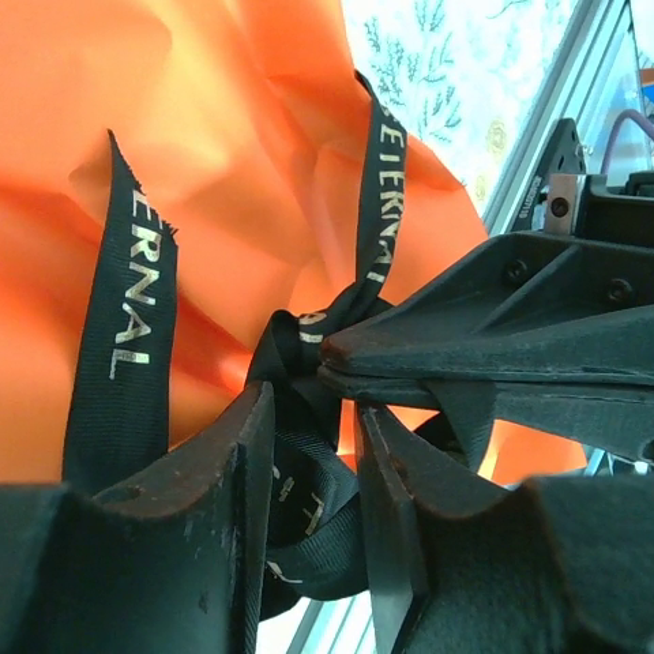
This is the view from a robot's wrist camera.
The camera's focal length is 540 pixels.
To shove the black ribbon near x=130, y=315 toward the middle of the image, which side of it do you press on, right or left? Answer: left
If this photo were cut into a left photo and a right photo, which one, left or right, would the orange paper near x=0, y=205 mostly be missing from? Answer: right
